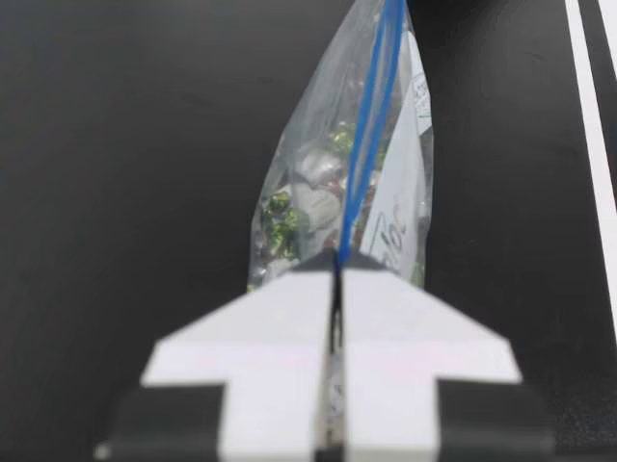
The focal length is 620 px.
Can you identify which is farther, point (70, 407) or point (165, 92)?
point (165, 92)

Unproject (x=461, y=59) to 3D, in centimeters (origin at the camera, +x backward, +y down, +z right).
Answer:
(-42.0, -11.5, 9.1)

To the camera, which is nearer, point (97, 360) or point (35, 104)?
point (97, 360)

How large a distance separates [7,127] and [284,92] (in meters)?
0.161

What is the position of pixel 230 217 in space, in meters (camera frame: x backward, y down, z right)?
(-0.320, -0.006, -0.050)

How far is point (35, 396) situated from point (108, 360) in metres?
0.031

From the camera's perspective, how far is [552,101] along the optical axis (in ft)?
1.309

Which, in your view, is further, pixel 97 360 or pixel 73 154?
pixel 73 154

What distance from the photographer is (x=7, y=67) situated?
0.377 metres

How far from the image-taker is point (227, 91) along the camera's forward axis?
14.90 inches

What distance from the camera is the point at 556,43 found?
437mm

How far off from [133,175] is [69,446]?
14.5 cm

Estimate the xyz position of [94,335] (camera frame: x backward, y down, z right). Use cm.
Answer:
(-27.3, 4.8, -10.3)

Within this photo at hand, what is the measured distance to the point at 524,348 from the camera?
0.942 ft

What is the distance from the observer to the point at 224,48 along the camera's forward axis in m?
0.404

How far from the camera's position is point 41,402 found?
10.00 inches

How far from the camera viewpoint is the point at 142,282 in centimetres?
29.2

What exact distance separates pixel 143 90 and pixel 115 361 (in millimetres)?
178

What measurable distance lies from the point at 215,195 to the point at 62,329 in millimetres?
101

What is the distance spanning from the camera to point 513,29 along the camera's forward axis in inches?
17.53

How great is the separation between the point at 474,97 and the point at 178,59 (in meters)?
0.191
